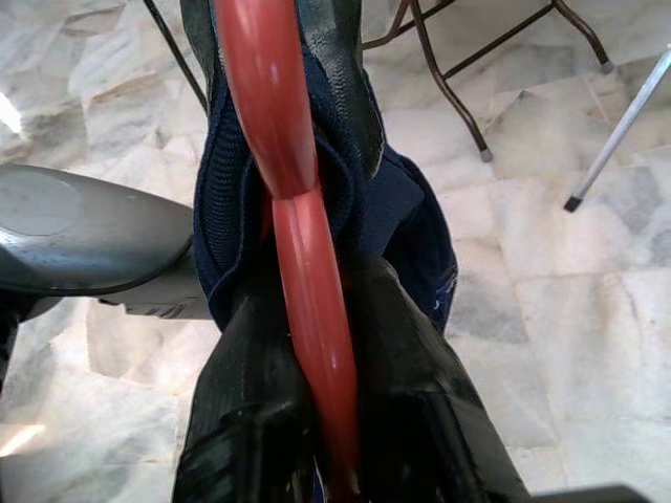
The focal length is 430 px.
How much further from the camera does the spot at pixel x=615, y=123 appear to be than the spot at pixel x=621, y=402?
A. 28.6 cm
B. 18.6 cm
A. 28.6 cm
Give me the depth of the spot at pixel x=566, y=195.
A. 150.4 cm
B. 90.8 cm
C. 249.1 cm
B. 90.8 cm
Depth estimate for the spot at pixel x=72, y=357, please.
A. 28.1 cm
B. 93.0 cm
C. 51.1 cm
B. 93.0 cm
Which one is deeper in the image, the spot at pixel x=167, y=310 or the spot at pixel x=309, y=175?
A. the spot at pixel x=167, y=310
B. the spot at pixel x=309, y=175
A. the spot at pixel x=167, y=310
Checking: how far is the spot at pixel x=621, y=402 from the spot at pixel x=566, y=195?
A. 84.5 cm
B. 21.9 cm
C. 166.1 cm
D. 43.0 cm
D. 43.0 cm
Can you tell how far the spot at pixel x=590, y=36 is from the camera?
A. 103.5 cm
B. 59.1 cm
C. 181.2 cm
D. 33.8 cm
A. 103.5 cm
